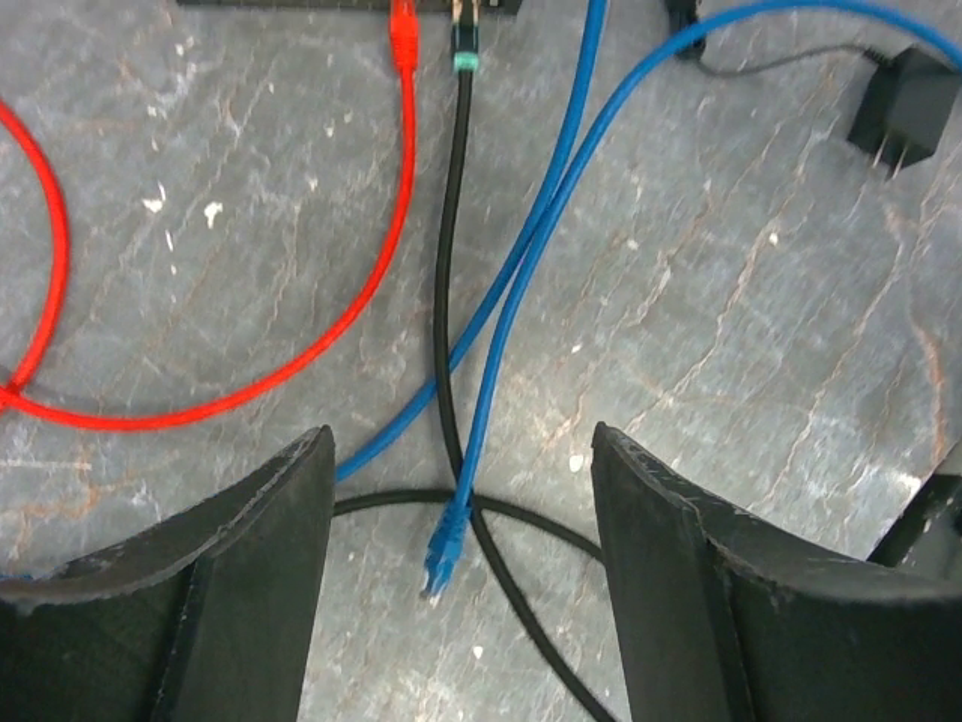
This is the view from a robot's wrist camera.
If the red plug at (408,44) and the small black power adapter at (911,91) traded places in a tray, with the small black power adapter at (911,91) moving to where the red plug at (408,44) is, which way in the image would the small black power adapter at (911,91) move, right or left?
left
Which way, left or right, is the correct direction to pan the camera to centre the small black power adapter at (911,91)?
right
